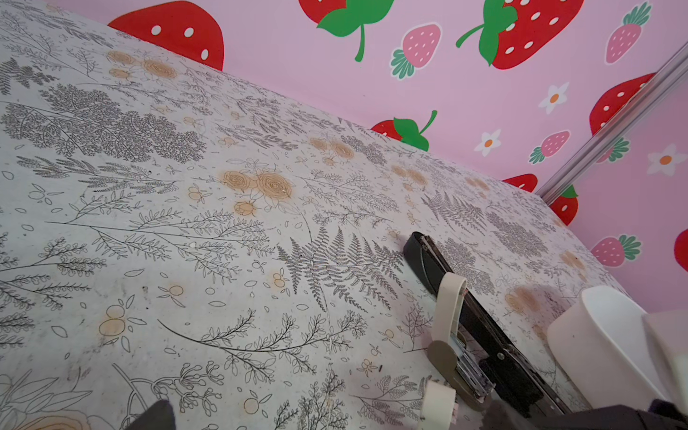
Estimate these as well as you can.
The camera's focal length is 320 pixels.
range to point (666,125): 71.6cm
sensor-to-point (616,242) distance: 74.2cm
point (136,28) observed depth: 46.1cm
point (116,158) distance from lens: 27.3cm
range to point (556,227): 73.0cm
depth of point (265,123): 43.8cm
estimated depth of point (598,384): 32.4cm
